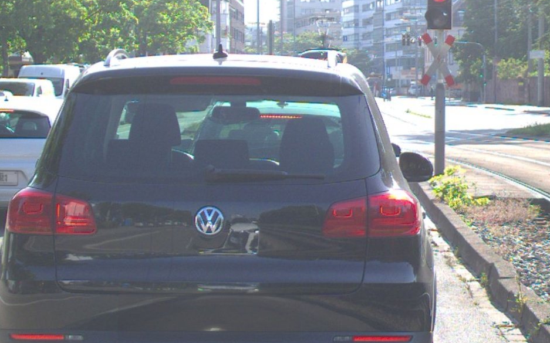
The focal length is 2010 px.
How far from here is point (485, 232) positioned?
19704mm

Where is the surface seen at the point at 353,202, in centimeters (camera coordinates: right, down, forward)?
(30, 12, 765)

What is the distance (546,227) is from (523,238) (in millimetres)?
2212

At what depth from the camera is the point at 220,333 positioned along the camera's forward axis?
25.0ft

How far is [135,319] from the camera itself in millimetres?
7662

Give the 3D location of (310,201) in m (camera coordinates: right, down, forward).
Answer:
(0.14, 0.12, 7.70)

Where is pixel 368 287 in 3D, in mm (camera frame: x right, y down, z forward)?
(356, 439, 7686)

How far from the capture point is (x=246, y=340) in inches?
301

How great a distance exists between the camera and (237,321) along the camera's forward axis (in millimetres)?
7763

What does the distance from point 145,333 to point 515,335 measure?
228 inches

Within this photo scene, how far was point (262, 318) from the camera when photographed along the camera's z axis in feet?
25.1

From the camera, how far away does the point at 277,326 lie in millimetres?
7646

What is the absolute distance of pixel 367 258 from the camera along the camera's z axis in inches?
303

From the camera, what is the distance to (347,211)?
25.1 ft

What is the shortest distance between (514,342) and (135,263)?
211 inches
